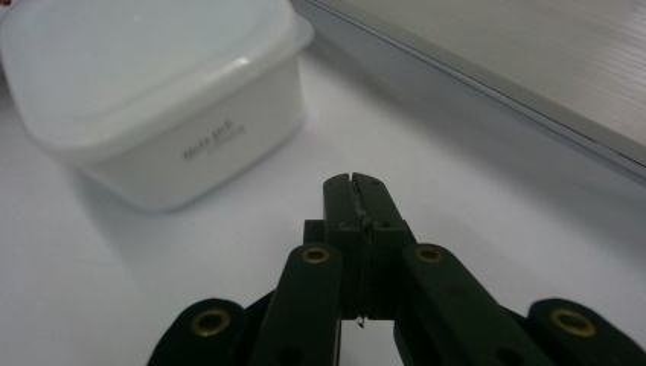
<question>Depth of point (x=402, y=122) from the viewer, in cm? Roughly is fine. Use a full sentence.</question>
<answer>Point (x=402, y=122) lies at roughly 18 centimetres from the camera.</answer>
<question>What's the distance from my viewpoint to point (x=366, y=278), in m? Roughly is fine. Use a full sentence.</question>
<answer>The distance from the camera to point (x=366, y=278) is 0.08 metres.</answer>
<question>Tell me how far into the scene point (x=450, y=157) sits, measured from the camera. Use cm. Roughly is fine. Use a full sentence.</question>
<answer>Point (x=450, y=157) lies at roughly 17 centimetres from the camera.</answer>
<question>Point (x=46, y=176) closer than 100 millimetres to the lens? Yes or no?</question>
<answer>No</answer>
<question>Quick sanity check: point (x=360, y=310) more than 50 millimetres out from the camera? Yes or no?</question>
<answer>Yes</answer>
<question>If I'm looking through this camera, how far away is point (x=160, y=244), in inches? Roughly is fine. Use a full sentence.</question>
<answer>From the lens, point (x=160, y=244) is about 6 inches away.</answer>
